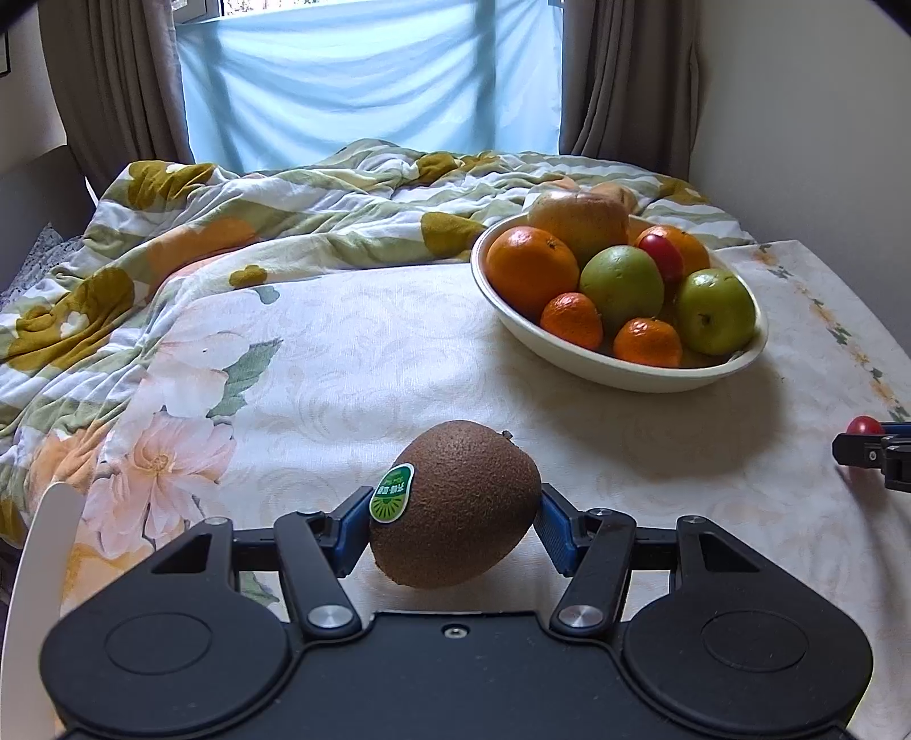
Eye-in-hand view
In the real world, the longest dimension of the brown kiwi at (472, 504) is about 5.2 centimeters.
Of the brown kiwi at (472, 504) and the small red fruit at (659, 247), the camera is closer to the brown kiwi.
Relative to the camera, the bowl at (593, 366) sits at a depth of 19.0 centimeters.
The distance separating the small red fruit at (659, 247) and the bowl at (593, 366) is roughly 9.8 centimeters.
